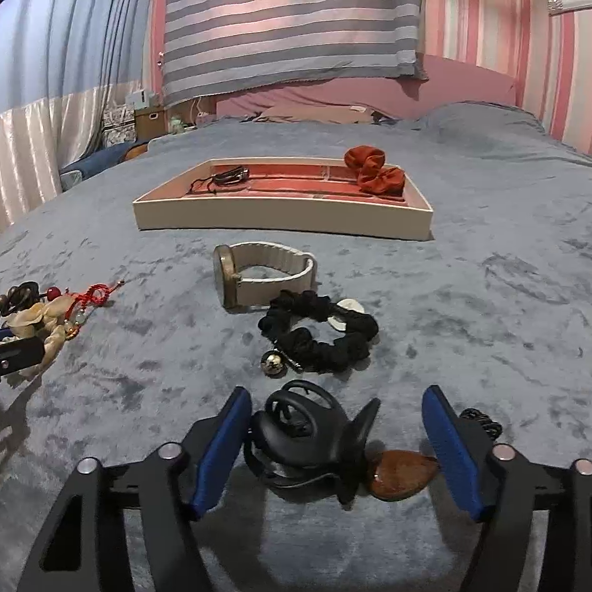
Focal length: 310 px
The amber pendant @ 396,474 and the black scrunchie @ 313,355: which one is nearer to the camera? The amber pendant
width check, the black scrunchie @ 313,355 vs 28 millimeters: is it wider Yes
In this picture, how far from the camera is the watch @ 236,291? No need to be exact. ~19 centimeters
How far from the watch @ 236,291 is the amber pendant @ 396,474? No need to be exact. ~15 centimeters
